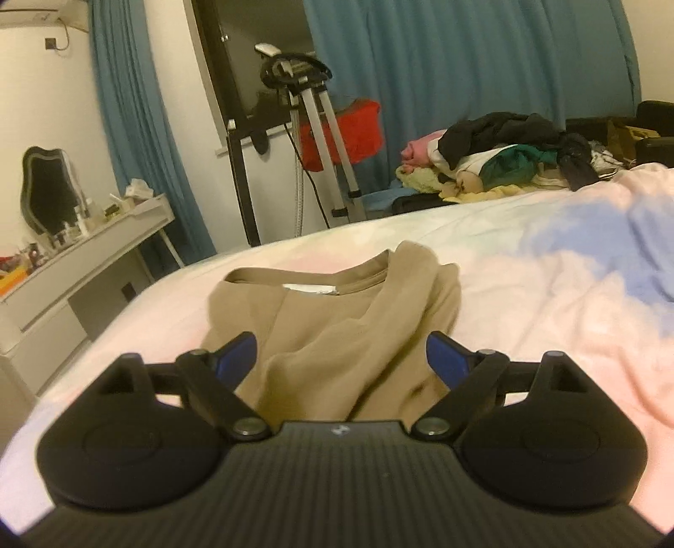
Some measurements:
The pastel bed cover at column 547, row 286 is how far from the red box at column 345, row 130?
[A] 59.8 inches [B] 35.8 inches [C] 21.4 inches
[B]
how far away is the pastel bed cover at column 547, row 286 from the camera in this shot
[A] 5.2 inches [B] 9.4 inches [C] 16.8 inches [D] 2.9 inches
[B]
Quick check: how far is the point at column 281, row 377 from the tripod stand at column 317, row 128?
[A] 65.4 inches [B] 32.5 inches [C] 16.2 inches
[B]
What's the difference between how far the tripod stand at column 317, row 128 is and how far the point at column 343, row 484 is from the camera?
[A] 15.0 inches [B] 31.7 inches
[B]
